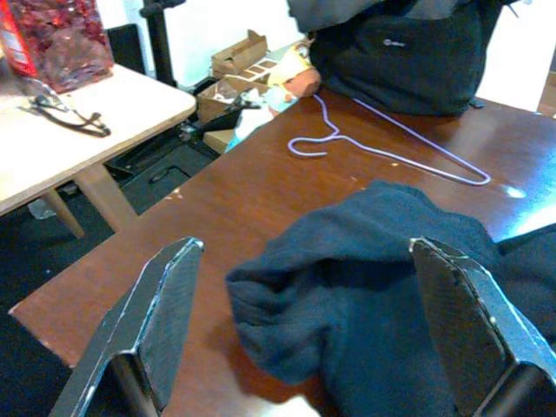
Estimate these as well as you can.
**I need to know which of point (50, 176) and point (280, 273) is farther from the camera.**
point (50, 176)

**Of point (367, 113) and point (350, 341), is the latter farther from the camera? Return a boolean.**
false

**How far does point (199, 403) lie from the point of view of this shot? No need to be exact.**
10 inches

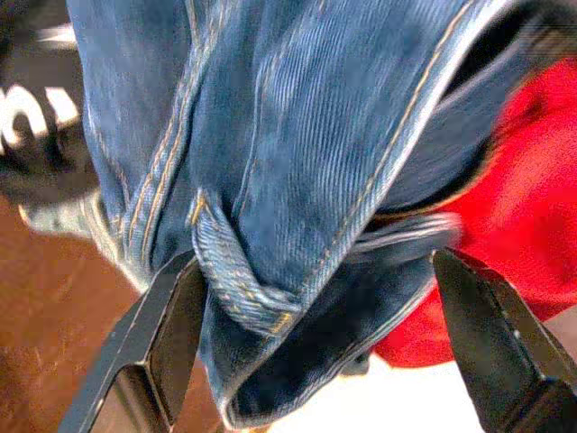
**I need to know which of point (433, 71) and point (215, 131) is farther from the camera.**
point (215, 131)

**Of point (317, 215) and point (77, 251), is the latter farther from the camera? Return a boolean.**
true

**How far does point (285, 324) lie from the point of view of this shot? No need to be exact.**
3 inches

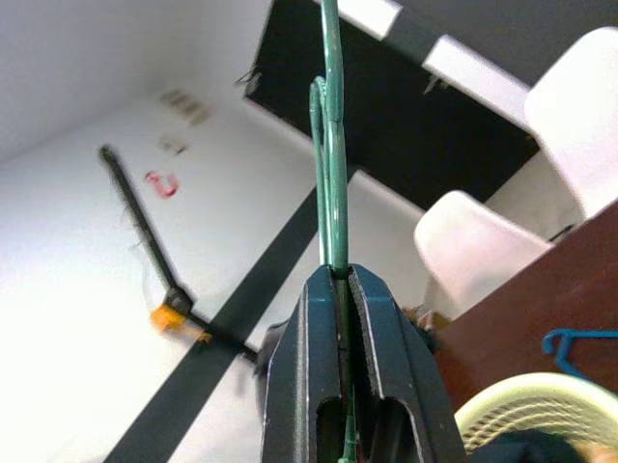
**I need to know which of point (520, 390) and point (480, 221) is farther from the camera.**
point (480, 221)

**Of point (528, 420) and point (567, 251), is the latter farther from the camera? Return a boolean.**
true

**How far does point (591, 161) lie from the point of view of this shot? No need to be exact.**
38 inches

